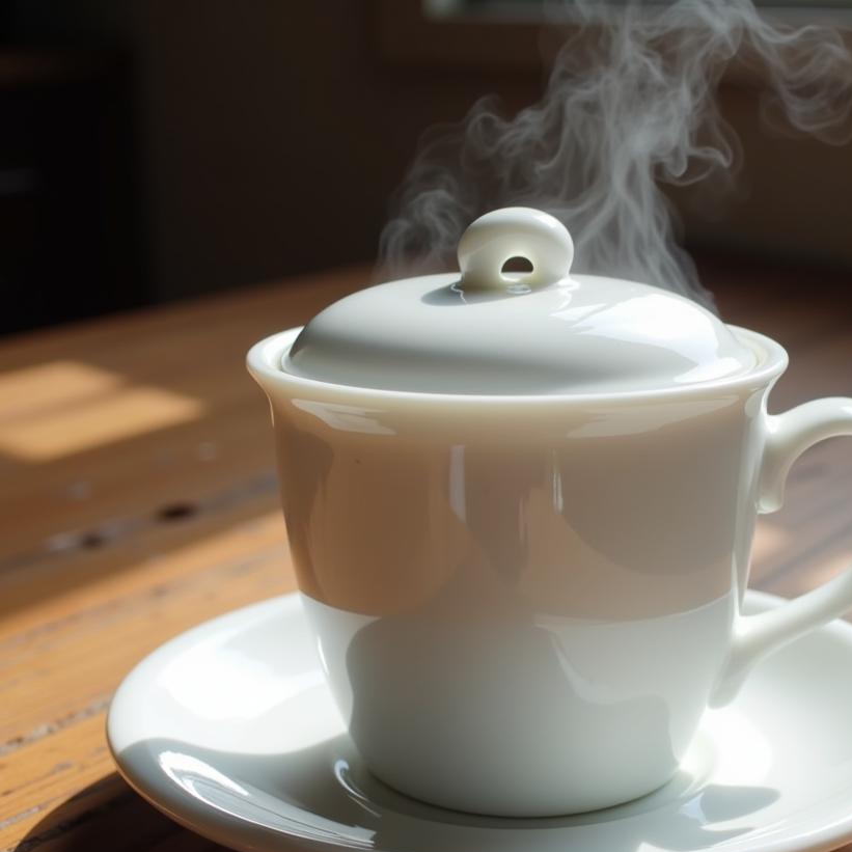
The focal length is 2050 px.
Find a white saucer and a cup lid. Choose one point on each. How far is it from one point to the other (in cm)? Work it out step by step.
White saucer: at (668, 842), depth: about 36.1 cm
Cup lid: at (515, 325), depth: about 34.8 cm
Difference across the image: about 9.4 cm
Depth difference = 36.1 - 34.8 = 1.3 cm
Straight-line distance = sqrt(difference across the image^2 + depth difference^2) = sqrt(9.4^2 + 1.3^2) = 9.5 cm
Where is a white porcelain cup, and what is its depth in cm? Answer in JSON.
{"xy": [551, 568], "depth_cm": 34.9}
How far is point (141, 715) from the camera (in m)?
0.37
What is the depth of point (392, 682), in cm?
36.4
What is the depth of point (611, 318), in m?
0.35
